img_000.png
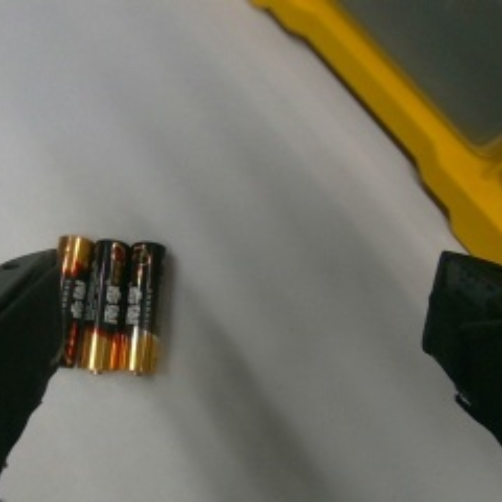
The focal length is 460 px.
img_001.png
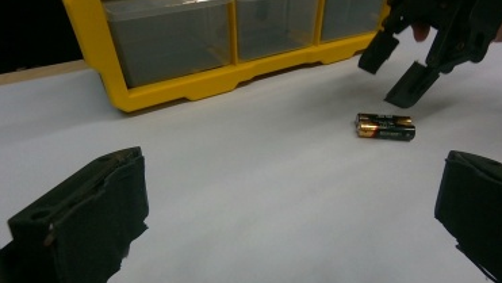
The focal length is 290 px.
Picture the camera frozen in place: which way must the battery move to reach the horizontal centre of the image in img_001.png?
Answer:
Left
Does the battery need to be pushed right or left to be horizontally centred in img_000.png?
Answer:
Right
